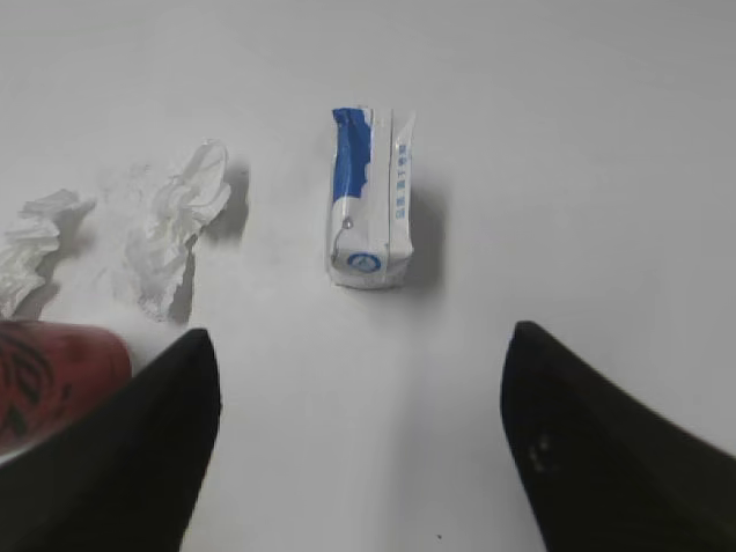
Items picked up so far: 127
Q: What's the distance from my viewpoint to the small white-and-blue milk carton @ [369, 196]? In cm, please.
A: I'd say 22.5 cm.
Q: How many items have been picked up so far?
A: So far, 127 items have been picked up.
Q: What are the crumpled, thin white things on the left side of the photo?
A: They look like crumpled pieces of tissue paper.
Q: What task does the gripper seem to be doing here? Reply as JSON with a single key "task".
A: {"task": "clearing litter from a white surface"}
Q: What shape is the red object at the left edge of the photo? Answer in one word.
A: Cylindrical
